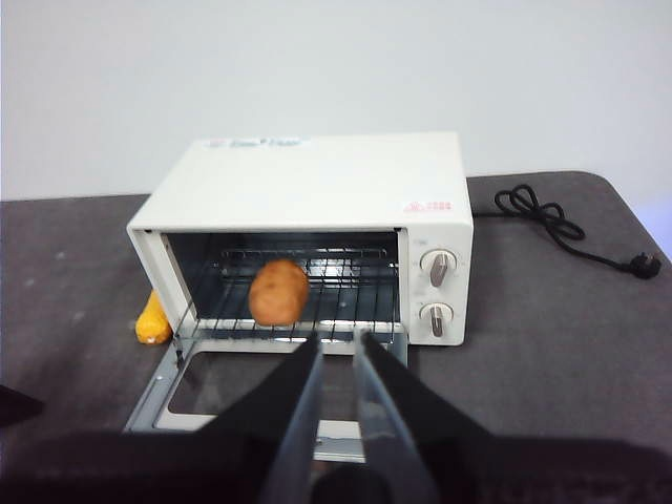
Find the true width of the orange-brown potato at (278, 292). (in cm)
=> 6.4 cm
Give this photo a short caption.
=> Open toaster oven on dark table
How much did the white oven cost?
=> I can't tell the oven's price from the photo.
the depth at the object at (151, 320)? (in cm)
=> 62.3 cm
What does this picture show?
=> A white toaster oven with its door open sits on a dark surface, with a rounded orange-brown item on its rack, a yellow object to the left, a black power cord to the right, and blurry gripper fingers in the foreground.
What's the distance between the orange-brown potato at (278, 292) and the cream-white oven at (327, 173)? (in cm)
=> 15.3 cm
